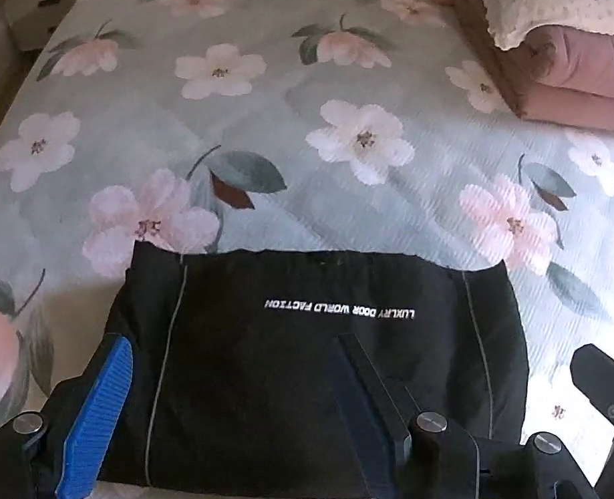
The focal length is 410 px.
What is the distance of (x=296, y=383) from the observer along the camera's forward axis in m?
0.410

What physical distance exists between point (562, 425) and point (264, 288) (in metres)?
0.520

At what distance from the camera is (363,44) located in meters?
0.902

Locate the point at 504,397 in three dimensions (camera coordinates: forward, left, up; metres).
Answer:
(0.444, -0.249, -0.179)

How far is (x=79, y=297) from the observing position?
20.65 inches

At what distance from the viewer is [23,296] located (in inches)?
20.00

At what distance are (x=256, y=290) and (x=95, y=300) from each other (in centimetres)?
24.9

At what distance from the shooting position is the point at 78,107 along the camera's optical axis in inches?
27.87

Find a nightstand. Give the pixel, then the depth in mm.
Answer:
(41, 0), 1206 mm

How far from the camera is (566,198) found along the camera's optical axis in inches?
29.40

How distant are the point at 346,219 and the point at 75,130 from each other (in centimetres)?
53.4

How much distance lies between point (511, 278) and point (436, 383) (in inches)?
11.21

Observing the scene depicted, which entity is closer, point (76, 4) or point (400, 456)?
point (400, 456)

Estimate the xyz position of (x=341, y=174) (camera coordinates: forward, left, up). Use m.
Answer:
(0.687, -0.059, 0.125)

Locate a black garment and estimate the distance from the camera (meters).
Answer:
[309,371], 0.418 meters

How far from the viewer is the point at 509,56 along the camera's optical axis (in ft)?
2.759

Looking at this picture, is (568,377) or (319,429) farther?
(568,377)

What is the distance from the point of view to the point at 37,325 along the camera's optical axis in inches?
19.38
